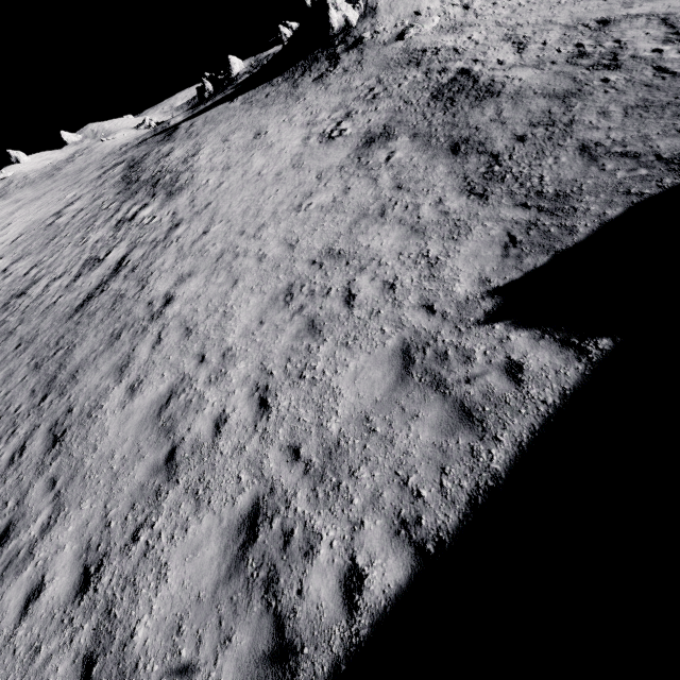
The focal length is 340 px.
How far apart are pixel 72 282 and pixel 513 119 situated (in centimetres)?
1846

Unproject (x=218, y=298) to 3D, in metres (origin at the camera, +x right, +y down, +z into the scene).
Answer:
(-3.72, -1.28, 10.38)

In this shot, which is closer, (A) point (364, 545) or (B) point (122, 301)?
(A) point (364, 545)

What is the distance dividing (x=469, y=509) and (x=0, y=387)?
14109 mm

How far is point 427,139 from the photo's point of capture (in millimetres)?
13062

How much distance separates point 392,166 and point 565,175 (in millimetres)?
5727

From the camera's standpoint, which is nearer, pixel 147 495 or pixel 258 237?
pixel 147 495

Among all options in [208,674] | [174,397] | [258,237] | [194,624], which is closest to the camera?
[208,674]

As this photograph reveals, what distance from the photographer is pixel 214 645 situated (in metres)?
4.59

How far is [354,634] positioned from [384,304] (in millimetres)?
5966

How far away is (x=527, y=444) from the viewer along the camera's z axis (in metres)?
4.93

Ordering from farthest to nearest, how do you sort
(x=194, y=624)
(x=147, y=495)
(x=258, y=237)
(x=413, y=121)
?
(x=413, y=121)
(x=258, y=237)
(x=147, y=495)
(x=194, y=624)

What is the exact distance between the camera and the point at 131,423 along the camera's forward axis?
8.06m

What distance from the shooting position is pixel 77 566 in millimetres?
6062

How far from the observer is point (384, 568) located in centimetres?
453

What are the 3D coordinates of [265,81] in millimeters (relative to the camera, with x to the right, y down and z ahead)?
(-6362, -21972, 28875)

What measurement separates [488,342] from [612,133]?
826cm

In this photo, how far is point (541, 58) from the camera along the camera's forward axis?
48.3 feet

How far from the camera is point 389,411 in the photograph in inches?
242

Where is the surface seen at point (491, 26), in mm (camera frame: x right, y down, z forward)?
(8746, -18137, 19641)

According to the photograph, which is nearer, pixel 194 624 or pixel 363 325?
pixel 194 624

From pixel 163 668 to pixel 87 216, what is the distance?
74.3 feet

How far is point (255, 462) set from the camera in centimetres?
635
